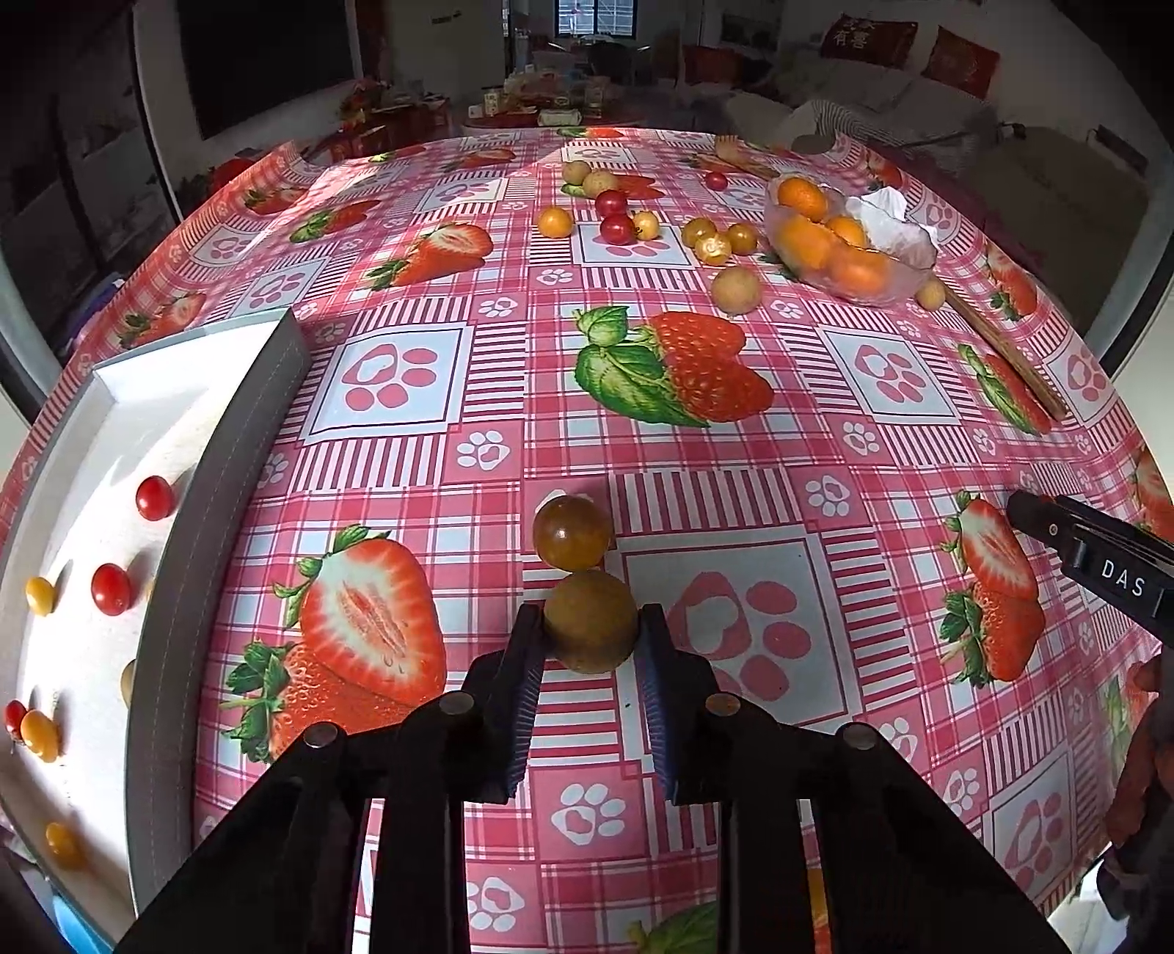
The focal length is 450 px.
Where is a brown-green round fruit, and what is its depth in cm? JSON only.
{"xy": [588, 614], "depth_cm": 10.9}
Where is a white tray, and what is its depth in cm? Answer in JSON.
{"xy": [218, 395], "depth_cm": 17.7}
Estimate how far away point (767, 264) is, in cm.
25.0
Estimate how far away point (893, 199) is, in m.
0.261
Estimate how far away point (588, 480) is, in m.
0.156
